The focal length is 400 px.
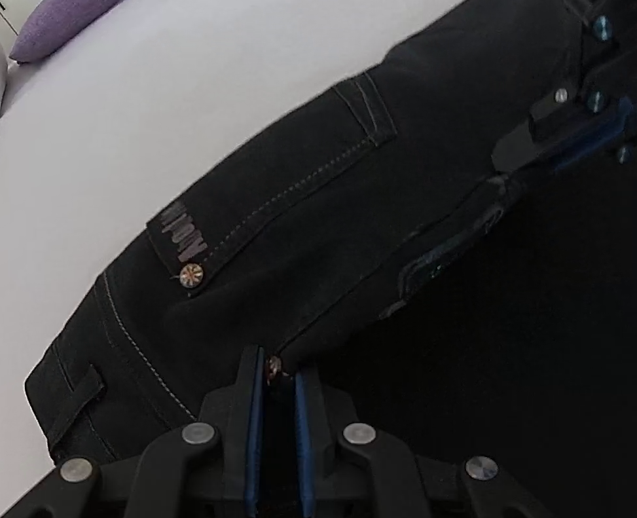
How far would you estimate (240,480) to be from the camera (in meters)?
0.063

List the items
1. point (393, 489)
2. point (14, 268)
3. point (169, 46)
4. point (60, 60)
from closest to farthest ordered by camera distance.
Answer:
point (393, 489) → point (14, 268) → point (169, 46) → point (60, 60)

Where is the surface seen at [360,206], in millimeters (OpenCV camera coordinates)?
(13, -16, 118)

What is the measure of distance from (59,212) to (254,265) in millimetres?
312

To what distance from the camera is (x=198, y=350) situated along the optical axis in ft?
0.356

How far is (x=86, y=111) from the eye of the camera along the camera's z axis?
408 mm

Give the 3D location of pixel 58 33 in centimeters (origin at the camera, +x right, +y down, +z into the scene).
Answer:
(-57.3, -51.7, 65.2)

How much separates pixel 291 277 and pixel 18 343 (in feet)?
0.953

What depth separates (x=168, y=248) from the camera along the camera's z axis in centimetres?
11.6

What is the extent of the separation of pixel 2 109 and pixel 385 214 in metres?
0.884

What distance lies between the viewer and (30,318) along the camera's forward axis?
26.9cm

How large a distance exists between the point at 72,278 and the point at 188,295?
0.749 feet

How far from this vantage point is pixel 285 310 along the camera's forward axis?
110mm

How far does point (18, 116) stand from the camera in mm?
507

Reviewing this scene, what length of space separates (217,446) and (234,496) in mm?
12

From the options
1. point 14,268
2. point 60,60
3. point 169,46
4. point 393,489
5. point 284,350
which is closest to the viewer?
point 393,489

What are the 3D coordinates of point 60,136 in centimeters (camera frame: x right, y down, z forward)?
(-31.2, -15.1, 39.6)

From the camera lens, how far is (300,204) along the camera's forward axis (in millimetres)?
118

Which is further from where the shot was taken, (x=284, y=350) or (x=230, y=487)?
(x=284, y=350)

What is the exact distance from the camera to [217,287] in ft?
0.368

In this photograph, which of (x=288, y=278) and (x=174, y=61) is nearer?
(x=288, y=278)

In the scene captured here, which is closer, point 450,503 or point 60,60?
point 450,503

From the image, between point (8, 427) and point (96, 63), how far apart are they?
52.6 cm
